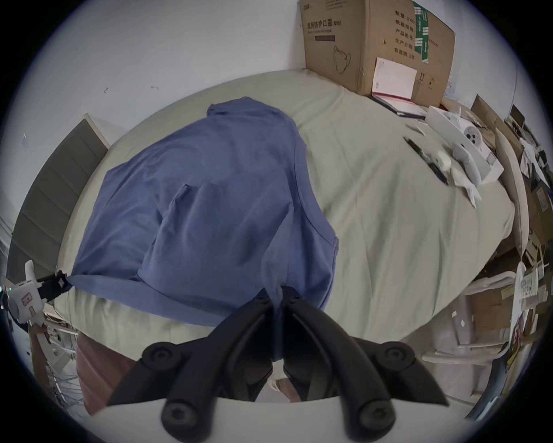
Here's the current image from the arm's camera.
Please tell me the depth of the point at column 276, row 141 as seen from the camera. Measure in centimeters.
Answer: Depth: 26 centimeters.
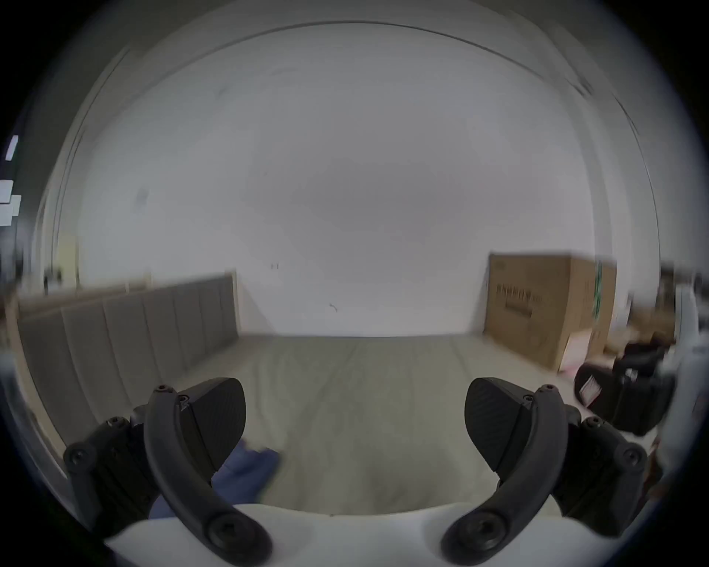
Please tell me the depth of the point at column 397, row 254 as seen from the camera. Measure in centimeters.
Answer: Depth: 110 centimeters.
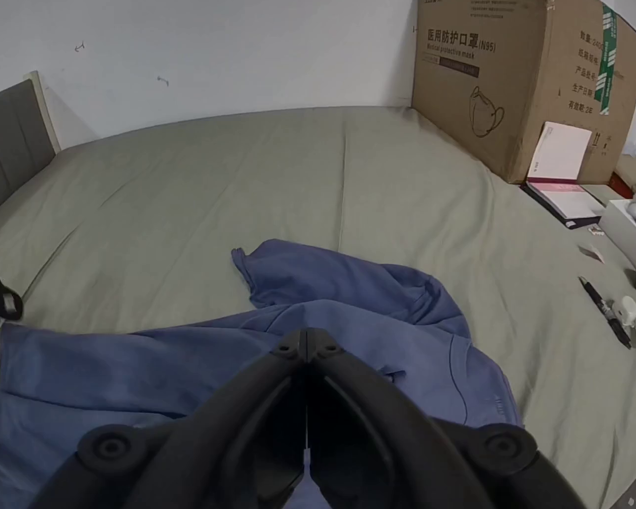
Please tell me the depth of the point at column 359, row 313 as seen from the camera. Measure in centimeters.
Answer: Depth: 27 centimeters.
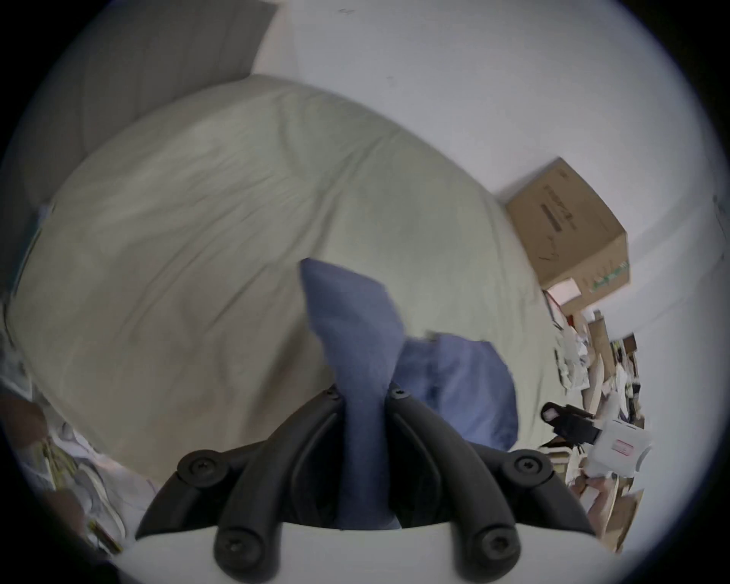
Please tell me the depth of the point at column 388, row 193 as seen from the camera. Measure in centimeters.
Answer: Depth: 42 centimeters.
